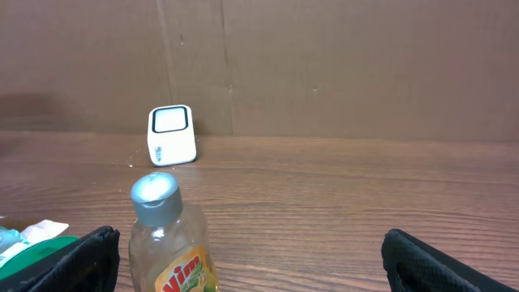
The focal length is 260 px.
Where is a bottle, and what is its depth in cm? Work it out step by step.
Location: (172, 266)
Edge pixels: (131, 231), (206, 231)
Size in pixels = 206 - 131 = 75 px
Real size ~ 5.3 cm
Depth = focal length * real size / size in pixels = 260 * 5.3 / 75 = 18.4 cm
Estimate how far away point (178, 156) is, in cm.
52.4
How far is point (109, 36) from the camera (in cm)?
60.5
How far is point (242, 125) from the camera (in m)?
0.644
